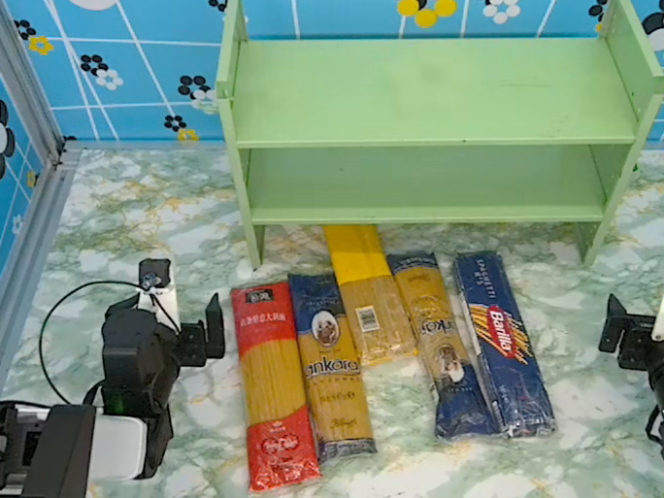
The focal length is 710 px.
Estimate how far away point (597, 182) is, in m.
1.011
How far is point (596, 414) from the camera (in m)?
0.924
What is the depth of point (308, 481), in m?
0.857
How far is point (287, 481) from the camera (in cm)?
84.8
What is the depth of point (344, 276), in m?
1.029
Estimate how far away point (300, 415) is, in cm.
89.4
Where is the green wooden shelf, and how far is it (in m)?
(479, 132), 0.859 m
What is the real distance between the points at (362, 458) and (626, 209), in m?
0.585
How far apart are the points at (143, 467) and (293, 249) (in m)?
0.459
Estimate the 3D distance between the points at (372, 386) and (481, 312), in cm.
18.0
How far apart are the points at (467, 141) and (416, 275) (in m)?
0.246
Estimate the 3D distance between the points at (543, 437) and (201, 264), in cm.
54.0
